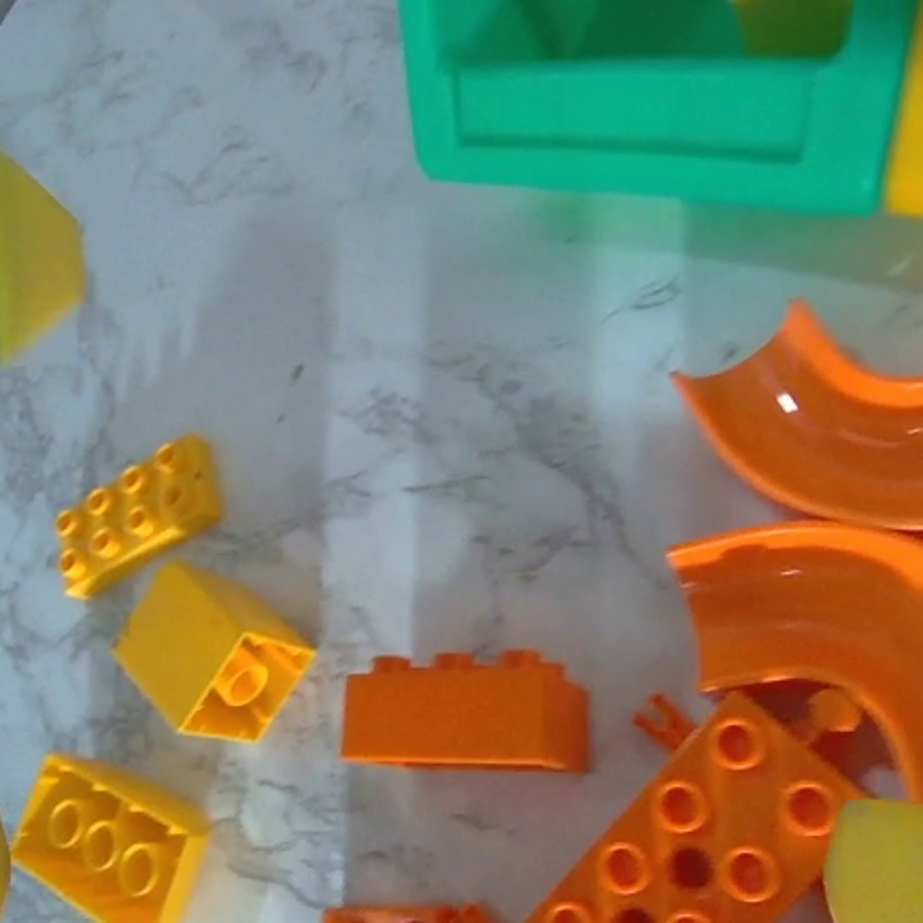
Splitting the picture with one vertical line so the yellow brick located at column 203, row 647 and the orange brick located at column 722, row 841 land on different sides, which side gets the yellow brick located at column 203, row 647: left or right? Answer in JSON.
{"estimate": "left"}
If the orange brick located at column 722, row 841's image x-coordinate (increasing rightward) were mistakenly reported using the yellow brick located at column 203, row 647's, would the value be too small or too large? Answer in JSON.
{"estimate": "too small"}
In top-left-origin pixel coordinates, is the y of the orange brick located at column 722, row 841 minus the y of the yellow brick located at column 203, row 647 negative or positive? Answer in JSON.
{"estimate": "positive"}
